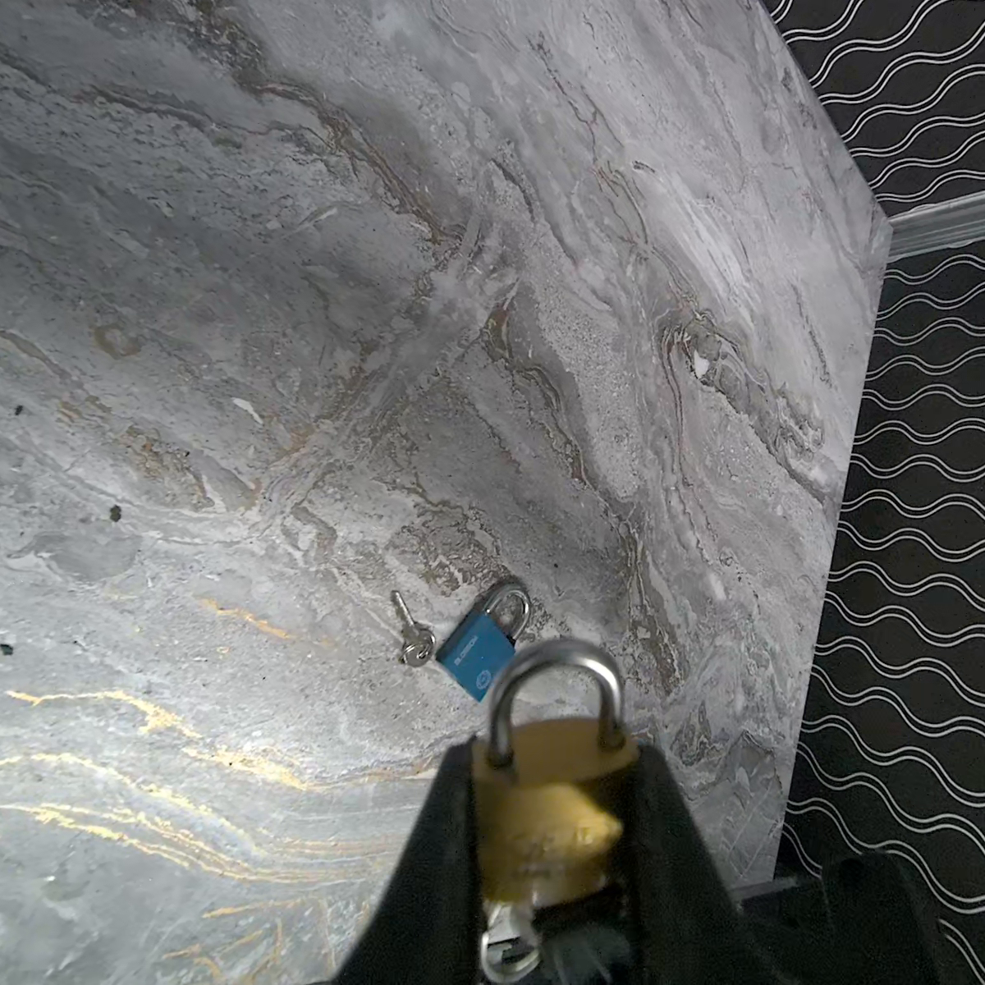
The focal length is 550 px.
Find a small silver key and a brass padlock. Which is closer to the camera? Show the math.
Small silver key: pixel (417, 651), depth ≈ 30.1 cm
Brass padlock: pixel (553, 767), depth ≈ 8.2 cm
Depths: 8.2 < 30.1
Closer: brass padlock
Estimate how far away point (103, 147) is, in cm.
21.1
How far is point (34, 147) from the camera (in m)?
0.199
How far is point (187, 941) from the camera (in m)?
0.239
